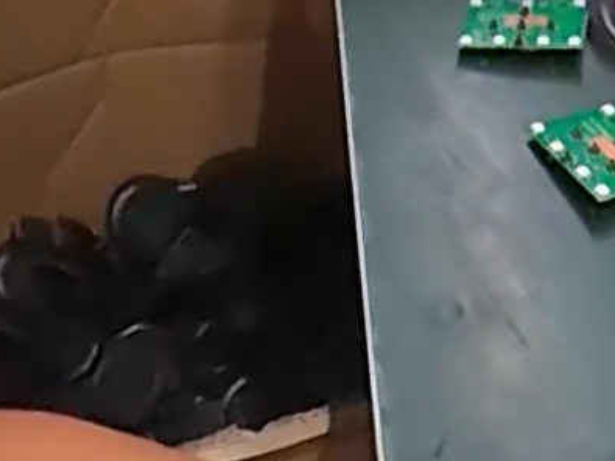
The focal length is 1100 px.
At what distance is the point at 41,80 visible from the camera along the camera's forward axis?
110.4 cm

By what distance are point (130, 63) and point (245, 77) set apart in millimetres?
117

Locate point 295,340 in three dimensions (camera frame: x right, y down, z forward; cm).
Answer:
(-1.3, 11.2, 112.6)

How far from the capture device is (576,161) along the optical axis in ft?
1.571

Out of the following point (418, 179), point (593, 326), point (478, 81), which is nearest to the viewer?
point (593, 326)

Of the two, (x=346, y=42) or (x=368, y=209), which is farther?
(x=346, y=42)

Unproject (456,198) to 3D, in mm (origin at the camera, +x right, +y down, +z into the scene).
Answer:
(65, -14, 482)

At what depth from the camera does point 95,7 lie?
1.066 metres

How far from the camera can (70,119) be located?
3.746 ft

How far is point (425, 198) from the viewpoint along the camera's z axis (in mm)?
482

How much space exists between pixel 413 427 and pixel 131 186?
2.685 ft

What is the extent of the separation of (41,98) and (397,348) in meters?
0.768

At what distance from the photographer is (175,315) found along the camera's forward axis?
1132 millimetres

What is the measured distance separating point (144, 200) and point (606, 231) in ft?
2.577

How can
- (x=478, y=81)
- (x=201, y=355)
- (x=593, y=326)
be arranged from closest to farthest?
(x=593, y=326) → (x=478, y=81) → (x=201, y=355)

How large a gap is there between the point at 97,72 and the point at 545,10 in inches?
25.62

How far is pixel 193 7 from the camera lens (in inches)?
42.24

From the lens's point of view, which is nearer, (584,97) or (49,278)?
(584,97)

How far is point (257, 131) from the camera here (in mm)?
1157

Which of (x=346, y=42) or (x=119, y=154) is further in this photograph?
(x=119, y=154)

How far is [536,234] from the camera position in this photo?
0.472 m

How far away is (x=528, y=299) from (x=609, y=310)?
0.104 ft

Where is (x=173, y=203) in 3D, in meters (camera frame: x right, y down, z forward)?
(-0.146, -0.030, 1.196)
